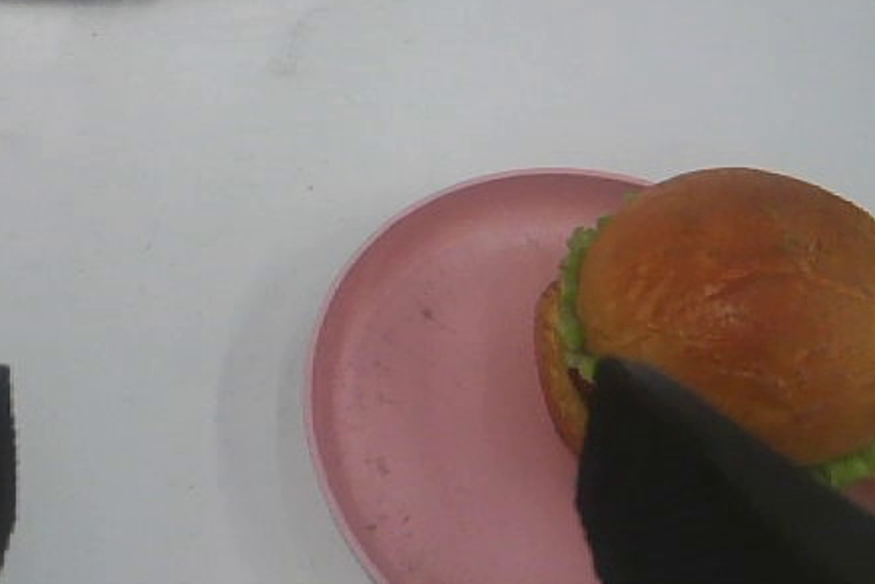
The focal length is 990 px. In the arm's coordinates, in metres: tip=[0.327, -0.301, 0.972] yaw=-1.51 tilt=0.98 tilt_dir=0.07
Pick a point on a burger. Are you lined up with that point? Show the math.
Burger: pixel (738, 280)
Where the gripper would land if lowered vertically: below the picture
Error right in the picture ≈ 0.126 m
Error up in the picture ≈ 0.095 m
Picture right, in the arm's axes = (cos(yaw), sin(yaw)) = (cos(-1.51), sin(-1.51)) = (0.061, -0.998)
Picture up, in the arm's axes = (-sin(yaw), cos(yaw)) = (0.998, 0.061)
Move = error right × picture right + error up × picture up = 0.126 × (0.061, -0.998) + 0.095 × (0.998, 0.061) = (0.102, -0.120) m
Goal = tip + move = (0.327, -0.301) + (0.102, -0.120) = (0.429, -0.421) m
Distance to move = √(0.102² + (-0.120)²) = 0.157 m
Lined up (within 0.02 m)? 0.157 ≥ 0.02, so no
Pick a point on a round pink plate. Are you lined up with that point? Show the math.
Round pink plate: pixel (445, 465)
Where the gripper would land if lowered vertically: below the picture
Error right in the picture ≈ 0.056 m
Error up in the picture ≈ 0.080 m
Picture right, in the arm's axes = (cos(yaw), sin(yaw)) = (cos(-1.51), sin(-1.51)) = (0.061, -0.998)
Picture up, in the arm's axes = (-sin(yaw), cos(yaw)) = (0.998, 0.061)
Move = error right × picture right + error up × picture up = 0.056 × (0.061, -0.998) + 0.080 × (0.998, 0.061) = (0.083, -0.051) m
Goal = tip + move = (0.327, -0.301) + (0.083, -0.051) = (0.410, -0.352) m
Distance to move = √(0.083² + (-0.051)²) = 0.097 m
Lined up (within 0.02 m)? 0.097 ≥ 0.02, so no
